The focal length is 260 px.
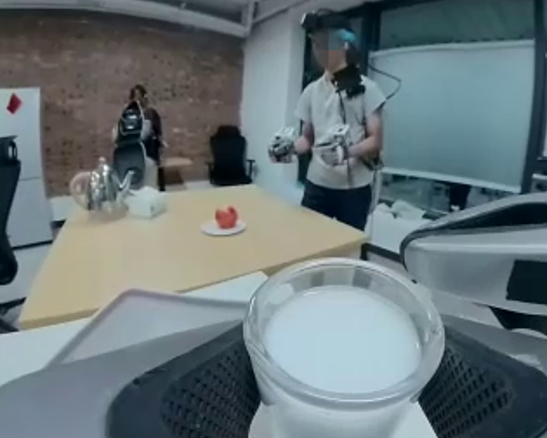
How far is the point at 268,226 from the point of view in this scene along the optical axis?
1000 millimetres

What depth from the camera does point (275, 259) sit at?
0.749 meters

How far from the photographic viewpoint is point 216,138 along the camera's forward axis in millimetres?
3665

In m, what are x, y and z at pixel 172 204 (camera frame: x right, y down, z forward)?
(-0.484, -0.065, 1.268)

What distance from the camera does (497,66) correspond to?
1.380 metres

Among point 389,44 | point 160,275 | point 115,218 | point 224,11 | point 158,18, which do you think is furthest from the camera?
point 224,11

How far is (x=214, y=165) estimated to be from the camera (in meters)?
3.700

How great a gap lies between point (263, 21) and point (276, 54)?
0.668 meters

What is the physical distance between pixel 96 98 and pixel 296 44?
250.4 centimetres

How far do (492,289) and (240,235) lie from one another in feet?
2.806

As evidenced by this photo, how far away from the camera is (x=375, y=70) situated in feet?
7.510

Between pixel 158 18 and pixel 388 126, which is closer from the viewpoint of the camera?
pixel 388 126

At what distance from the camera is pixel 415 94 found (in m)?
2.026

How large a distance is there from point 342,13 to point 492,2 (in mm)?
1688

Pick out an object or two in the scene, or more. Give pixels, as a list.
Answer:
- cup (341,372)

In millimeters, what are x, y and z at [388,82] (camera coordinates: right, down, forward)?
(1104, -1367, 2230)

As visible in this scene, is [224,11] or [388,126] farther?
[224,11]

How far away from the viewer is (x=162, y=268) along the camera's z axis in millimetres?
696
